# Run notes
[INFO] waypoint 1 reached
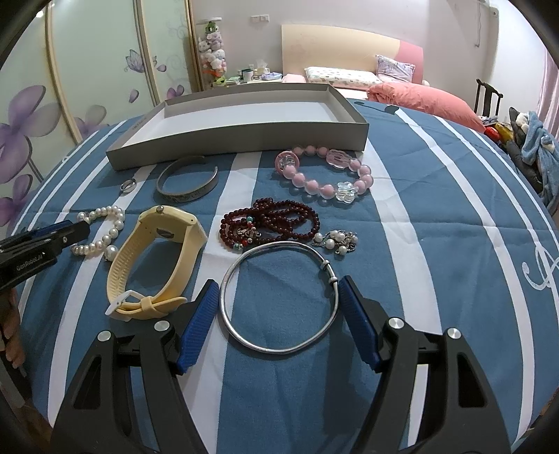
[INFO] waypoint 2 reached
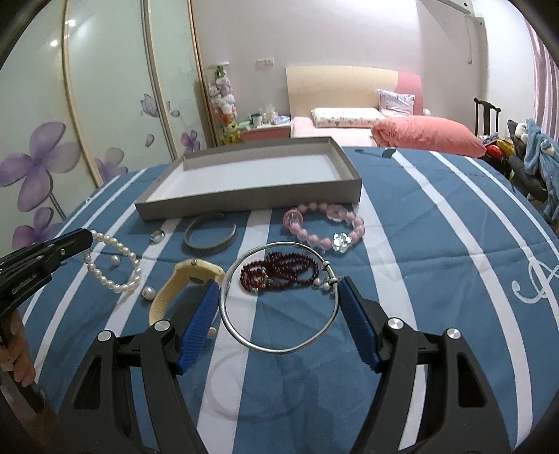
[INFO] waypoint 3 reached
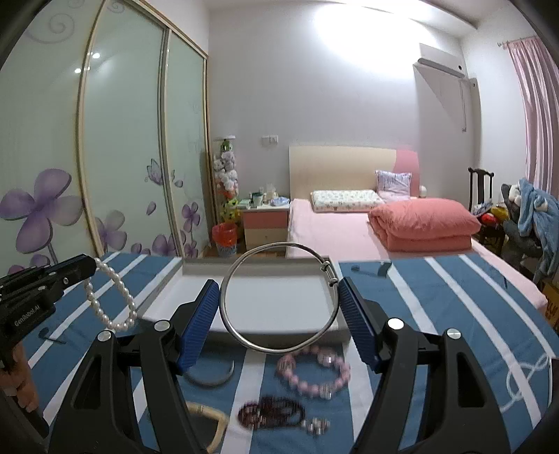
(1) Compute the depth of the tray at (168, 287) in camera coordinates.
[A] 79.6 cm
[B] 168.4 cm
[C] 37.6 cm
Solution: C
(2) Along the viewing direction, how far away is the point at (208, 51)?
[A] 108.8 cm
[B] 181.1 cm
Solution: B
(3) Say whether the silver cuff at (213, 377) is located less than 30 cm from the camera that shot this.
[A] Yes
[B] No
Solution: A
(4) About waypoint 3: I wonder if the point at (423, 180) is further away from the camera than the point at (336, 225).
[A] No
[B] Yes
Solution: B
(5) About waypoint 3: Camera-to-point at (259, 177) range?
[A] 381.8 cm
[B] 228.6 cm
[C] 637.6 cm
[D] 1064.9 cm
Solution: B
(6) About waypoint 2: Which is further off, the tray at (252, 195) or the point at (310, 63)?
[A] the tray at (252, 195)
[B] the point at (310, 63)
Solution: B
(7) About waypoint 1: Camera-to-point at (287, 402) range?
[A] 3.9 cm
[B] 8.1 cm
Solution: B
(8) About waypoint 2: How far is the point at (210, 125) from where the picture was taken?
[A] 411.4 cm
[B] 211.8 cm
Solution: B
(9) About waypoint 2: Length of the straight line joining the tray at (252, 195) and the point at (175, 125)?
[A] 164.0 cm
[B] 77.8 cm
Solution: A
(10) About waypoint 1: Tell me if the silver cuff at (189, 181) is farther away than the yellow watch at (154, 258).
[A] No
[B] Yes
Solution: B
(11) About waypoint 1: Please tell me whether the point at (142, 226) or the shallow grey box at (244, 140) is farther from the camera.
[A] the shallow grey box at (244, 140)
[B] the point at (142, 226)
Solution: A
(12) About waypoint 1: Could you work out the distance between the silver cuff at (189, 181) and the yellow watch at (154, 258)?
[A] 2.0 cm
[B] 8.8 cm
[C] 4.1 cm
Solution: B
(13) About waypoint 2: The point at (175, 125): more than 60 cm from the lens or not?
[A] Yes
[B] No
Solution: A
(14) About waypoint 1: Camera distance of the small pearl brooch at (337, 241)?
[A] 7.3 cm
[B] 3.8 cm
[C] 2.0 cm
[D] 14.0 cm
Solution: D
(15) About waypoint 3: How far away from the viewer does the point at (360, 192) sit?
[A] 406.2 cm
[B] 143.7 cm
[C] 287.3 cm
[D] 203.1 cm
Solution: D
